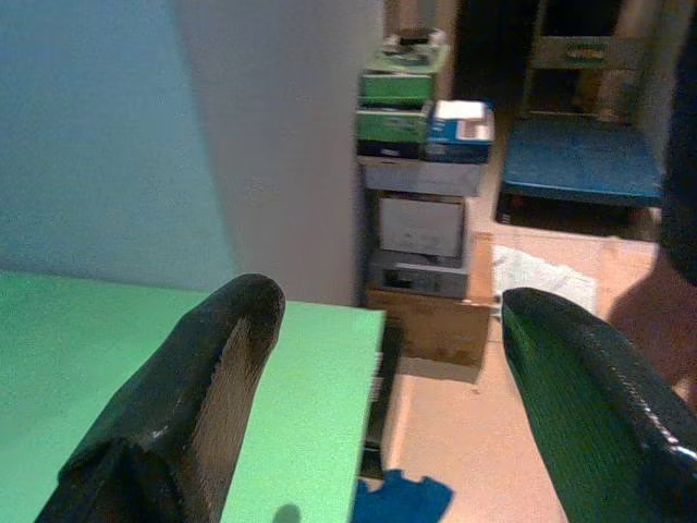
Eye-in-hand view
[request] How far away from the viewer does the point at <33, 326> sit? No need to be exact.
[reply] 44 cm
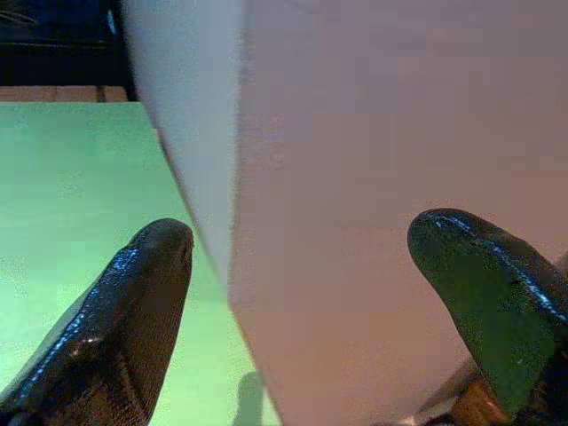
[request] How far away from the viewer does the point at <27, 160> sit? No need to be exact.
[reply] 38 cm
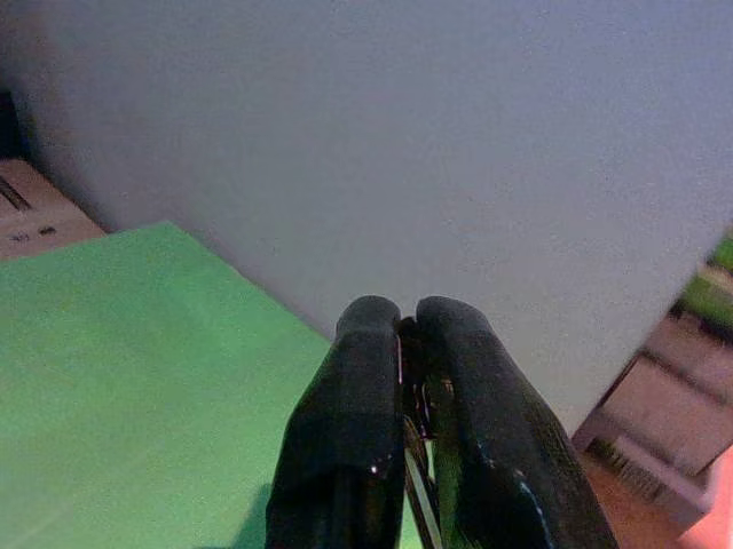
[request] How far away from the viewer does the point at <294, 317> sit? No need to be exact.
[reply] 44 cm
